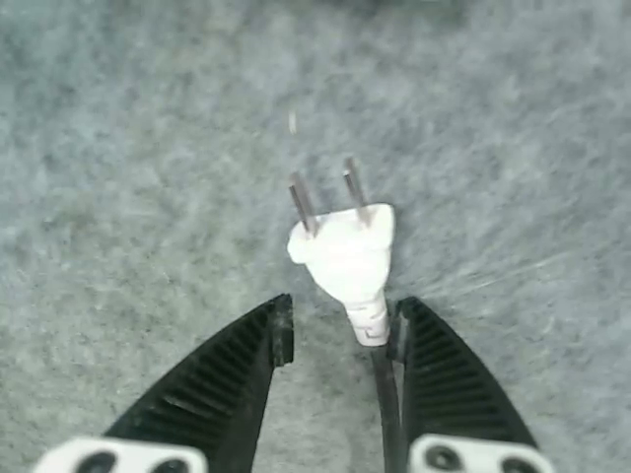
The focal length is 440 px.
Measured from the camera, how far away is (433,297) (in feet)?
0.36

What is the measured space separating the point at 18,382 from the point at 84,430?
0.03 meters

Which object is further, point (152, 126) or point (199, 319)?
point (199, 319)

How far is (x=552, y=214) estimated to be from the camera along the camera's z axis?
96 millimetres

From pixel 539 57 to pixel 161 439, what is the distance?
9.7cm

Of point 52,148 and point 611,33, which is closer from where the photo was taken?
point 611,33

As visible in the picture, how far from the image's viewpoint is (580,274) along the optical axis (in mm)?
102

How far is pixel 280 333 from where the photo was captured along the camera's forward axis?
0.11 meters

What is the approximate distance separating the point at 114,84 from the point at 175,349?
0.08m

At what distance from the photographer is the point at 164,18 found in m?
0.09

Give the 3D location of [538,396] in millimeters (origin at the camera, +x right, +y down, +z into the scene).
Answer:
(58, 43, 121)

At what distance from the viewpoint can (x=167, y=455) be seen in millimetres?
72

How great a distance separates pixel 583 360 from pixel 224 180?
0.327ft

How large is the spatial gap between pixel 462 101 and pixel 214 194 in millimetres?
59

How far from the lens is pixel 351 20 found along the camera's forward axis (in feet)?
0.28

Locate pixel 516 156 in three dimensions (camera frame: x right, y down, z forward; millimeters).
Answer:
(39, -17, 91)

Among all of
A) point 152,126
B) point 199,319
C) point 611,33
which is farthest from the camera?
point 199,319

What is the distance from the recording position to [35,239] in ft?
0.40

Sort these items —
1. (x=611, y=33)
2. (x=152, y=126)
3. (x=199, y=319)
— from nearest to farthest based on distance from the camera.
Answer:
(x=611, y=33), (x=152, y=126), (x=199, y=319)

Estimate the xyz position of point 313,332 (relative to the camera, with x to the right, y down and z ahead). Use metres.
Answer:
(-0.003, 0.026, 0.122)

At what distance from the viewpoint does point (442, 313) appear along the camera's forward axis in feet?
0.37

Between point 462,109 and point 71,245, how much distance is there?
10.5cm

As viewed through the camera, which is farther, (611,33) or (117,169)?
(117,169)
